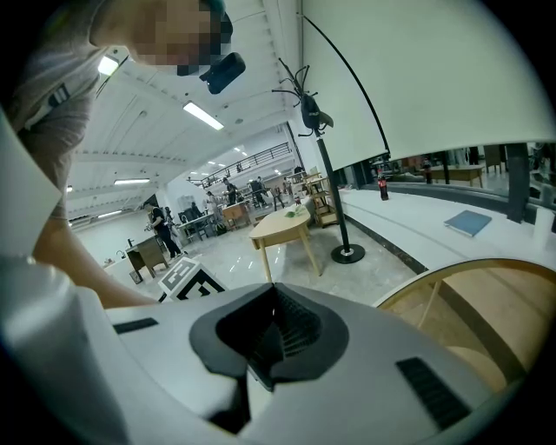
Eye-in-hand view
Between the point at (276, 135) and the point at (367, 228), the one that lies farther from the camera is the point at (276, 135).
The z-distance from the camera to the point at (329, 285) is 0.8 metres.
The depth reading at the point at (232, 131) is 3.4 metres.
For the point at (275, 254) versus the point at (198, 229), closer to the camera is the point at (275, 254).
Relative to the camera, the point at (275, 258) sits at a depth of 1.5 metres.
